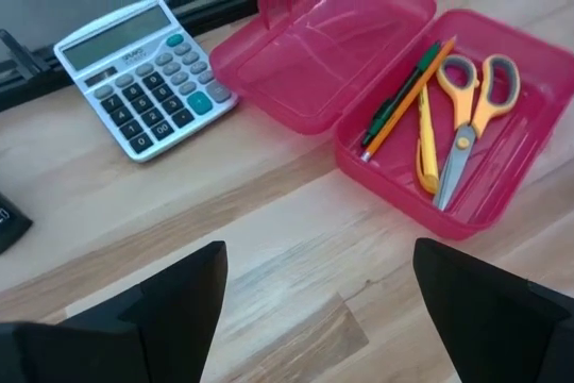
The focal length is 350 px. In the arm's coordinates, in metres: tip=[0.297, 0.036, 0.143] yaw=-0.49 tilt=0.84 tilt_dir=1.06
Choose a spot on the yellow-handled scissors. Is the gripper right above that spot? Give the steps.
Yellow-handled scissors: at (469, 127)
Where the gripper would land: (299, 323)
Offset right in the picture ≈ 0.155 m
Offset up in the picture ≈ 0.163 m
Picture right, in the arm's axes = (cos(yaw), sin(yaw)) = (cos(-0.49), sin(-0.49)) = (0.882, -0.471)
Picture up, in the arm's axes = (-sin(yaw), cos(yaw)) = (0.471, 0.882)
Move = offset right × picture right + offset up × picture up = 0.155 × (0.882, -0.471) + 0.163 × (0.471, 0.882) = (0.213, 0.071) m
Target = tip + move = (0.297, 0.036) + (0.213, 0.071) = (0.510, 0.107) m
Length of the move = √(0.213² + 0.071²) = 0.225 m
Lined up (within 0.02 m)? 0.225 ≥ 0.02, so no
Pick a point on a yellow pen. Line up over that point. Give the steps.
Yellow pen: at (426, 155)
Where the gripper would land: (299, 323)
Offset right in the picture ≈ 0.109 m
Offset up in the picture ≈ 0.129 m
Picture right, in the arm's axes = (cos(yaw), sin(yaw)) = (cos(-0.49), sin(-0.49)) = (0.882, -0.471)
Picture up, in the arm's axes = (-sin(yaw), cos(yaw)) = (0.471, 0.882)
Move = offset right × picture right + offset up × picture up = 0.109 × (0.882, -0.471) + 0.129 × (0.471, 0.882) = (0.157, 0.062) m
Target = tip + move = (0.297, 0.036) + (0.157, 0.062) = (0.454, 0.098) m
Length of the move = √(0.157² + 0.062²) = 0.169 m
Lined up before moving (within 0.02 m)? 0.169 ≥ 0.02, so no
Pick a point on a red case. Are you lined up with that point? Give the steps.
Red case: at (322, 56)
Where the gripper would land: (299, 323)
Offset right in the picture ≈ 0.028 m
Offset up in the picture ≈ 0.255 m
Picture right, in the arm's axes = (cos(yaw), sin(yaw)) = (cos(-0.49), sin(-0.49)) = (0.882, -0.471)
Picture up, in the arm's axes = (-sin(yaw), cos(yaw)) = (0.471, 0.882)
Move = offset right × picture right + offset up × picture up = 0.028 × (0.882, -0.471) + 0.255 × (0.471, 0.882) = (0.145, 0.212) m
Target = tip + move = (0.297, 0.036) + (0.145, 0.212) = (0.442, 0.248) m
Length of the move = √(0.145² + 0.212²) = 0.257 m
Lined up (within 0.02 m)? 0.257 ≥ 0.02, so no
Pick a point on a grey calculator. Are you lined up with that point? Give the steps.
Grey calculator: at (133, 60)
Where the gripper would land: (299, 323)
Offset right in the picture ≈ -0.158 m
Offset up in the picture ≈ 0.239 m
Picture right, in the arm's axes = (cos(yaw), sin(yaw)) = (cos(-0.49), sin(-0.49)) = (0.882, -0.471)
Picture up, in the arm's axes = (-sin(yaw), cos(yaw)) = (0.471, 0.882)
Move = offset right × picture right + offset up × picture up = -0.158 × (0.882, -0.471) + 0.239 × (0.471, 0.882) = (-0.027, 0.285) m
Target = tip + move = (0.297, 0.036) + (-0.027, 0.285) = (0.270, 0.321) m
Length of the move = √((-0.027)² + 0.285²) = 0.286 m
Lined up (within 0.02 m)? 0.286 ≥ 0.02, so no
